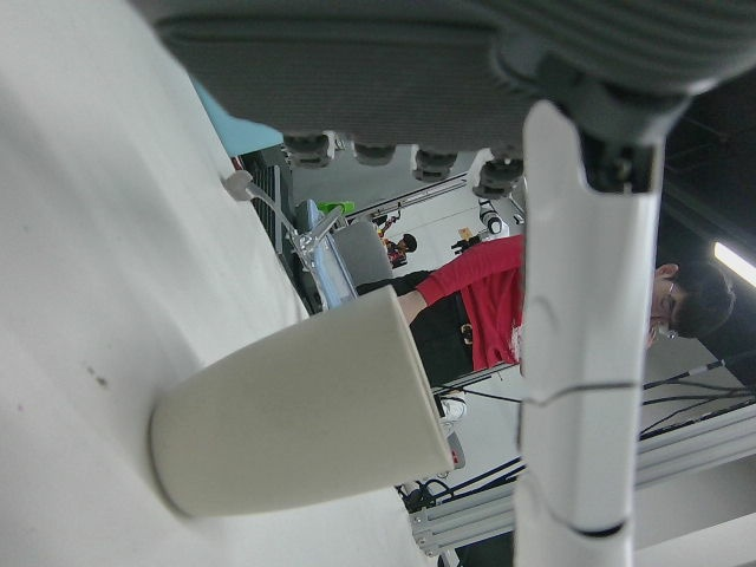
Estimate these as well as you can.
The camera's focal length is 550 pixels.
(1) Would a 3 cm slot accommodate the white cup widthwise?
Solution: No.
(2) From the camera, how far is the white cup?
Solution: Around 18.9 cm.
